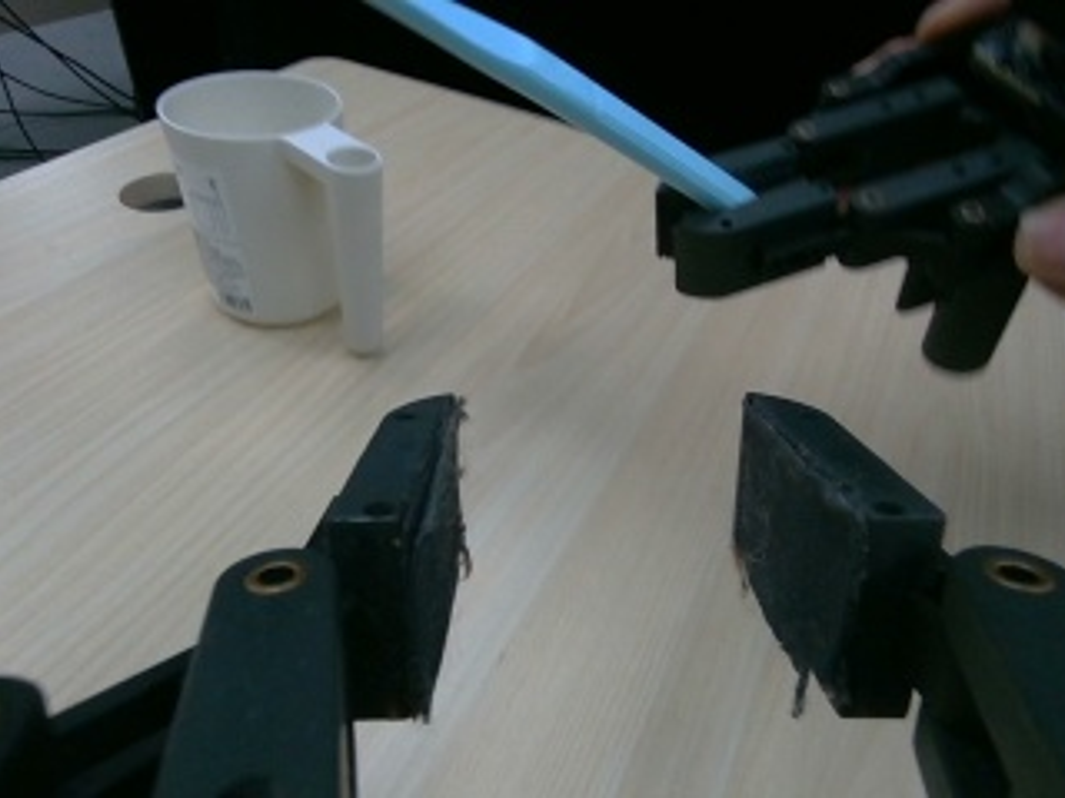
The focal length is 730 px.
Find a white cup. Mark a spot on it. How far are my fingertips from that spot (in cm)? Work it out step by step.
Where the fingertips would meet: at (603, 447), depth ≈ 11.4 cm
White cup: at (274, 171), depth ≈ 29.1 cm
Forward = object depth − fingertip depth = 29.1 − 11.4 = 17.7 cm
Right of the fingertips ≈ -11.8 cm
Down from the fingertips ≈ -10.0 cm
Straight-line distance = √(forward² + right² + down²) = √(17.7² + (-11.8)² + (-10.0)²) = 23.5 cm
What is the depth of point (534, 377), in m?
0.345
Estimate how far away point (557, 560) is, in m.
0.272
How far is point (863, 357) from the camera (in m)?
0.384
